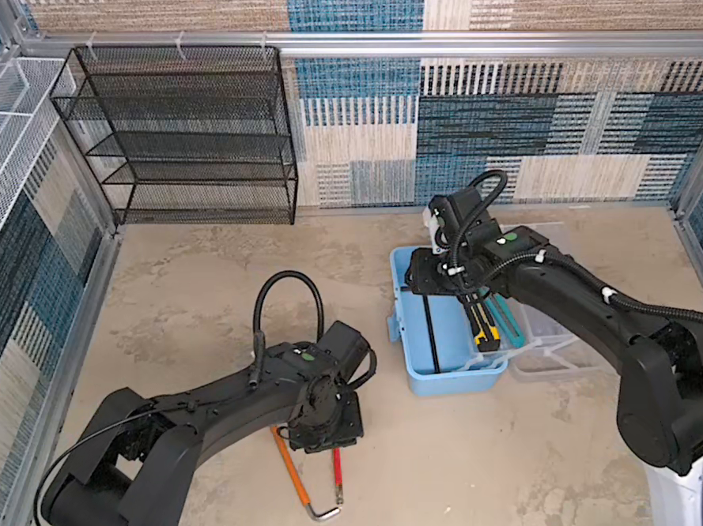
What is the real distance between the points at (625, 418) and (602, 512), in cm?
35.2
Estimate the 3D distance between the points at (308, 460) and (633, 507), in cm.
47.5
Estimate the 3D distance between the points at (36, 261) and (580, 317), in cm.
88.2
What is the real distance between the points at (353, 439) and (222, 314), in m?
0.384
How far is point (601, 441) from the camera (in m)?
0.923
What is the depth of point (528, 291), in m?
0.670
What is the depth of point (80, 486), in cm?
47.8
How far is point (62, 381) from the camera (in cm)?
104.4
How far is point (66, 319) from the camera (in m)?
1.110
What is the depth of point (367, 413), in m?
0.952
